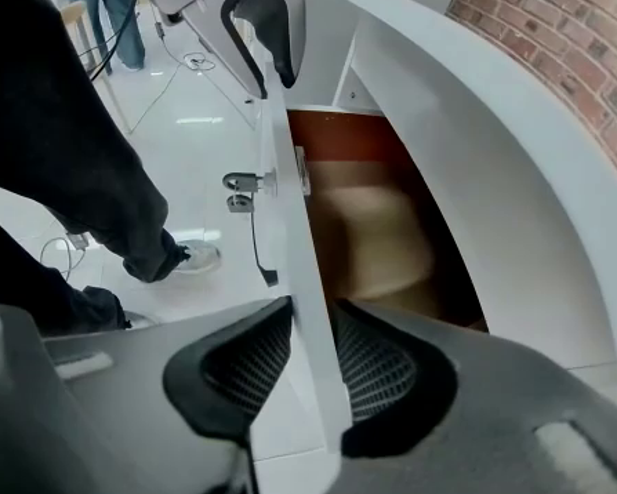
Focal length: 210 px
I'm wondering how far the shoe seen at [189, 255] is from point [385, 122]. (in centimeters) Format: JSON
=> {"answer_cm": 70.0}
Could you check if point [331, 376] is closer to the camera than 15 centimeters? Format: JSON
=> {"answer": true}
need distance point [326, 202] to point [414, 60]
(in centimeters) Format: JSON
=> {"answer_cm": 21.1}
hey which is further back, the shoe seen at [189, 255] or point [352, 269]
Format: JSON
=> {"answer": "shoe seen at [189, 255]"}
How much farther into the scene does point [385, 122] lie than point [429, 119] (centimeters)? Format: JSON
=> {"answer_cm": 14.5}
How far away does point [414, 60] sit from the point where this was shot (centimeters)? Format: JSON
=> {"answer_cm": 9.5}
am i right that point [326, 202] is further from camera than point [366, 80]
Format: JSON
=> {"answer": true}
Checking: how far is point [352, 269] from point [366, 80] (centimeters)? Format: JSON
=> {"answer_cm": 22.1}
